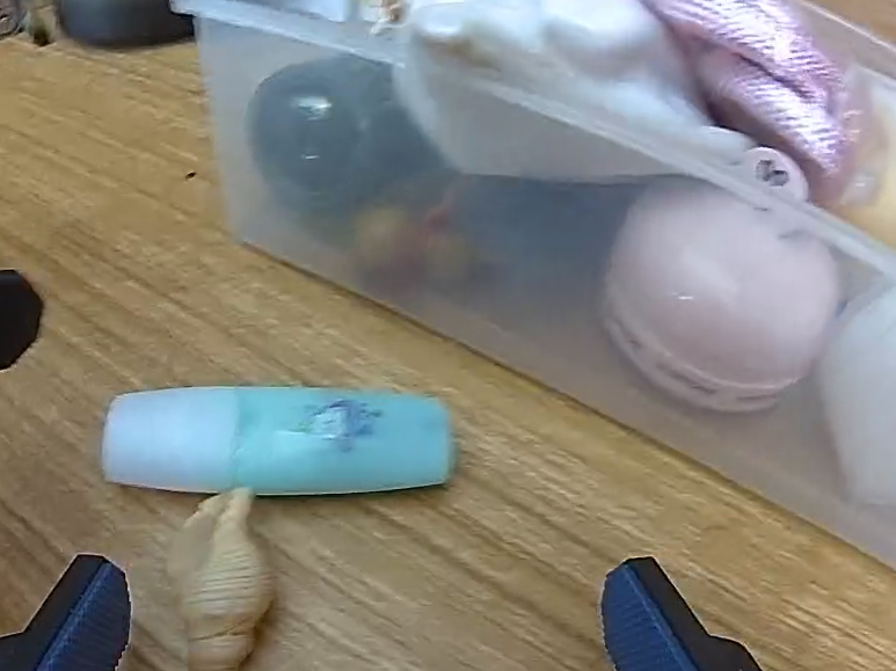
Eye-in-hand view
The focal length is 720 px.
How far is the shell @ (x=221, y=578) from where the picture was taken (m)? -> About 0.124 metres from the camera.
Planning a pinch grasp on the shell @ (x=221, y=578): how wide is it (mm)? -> 18 millimetres wide.
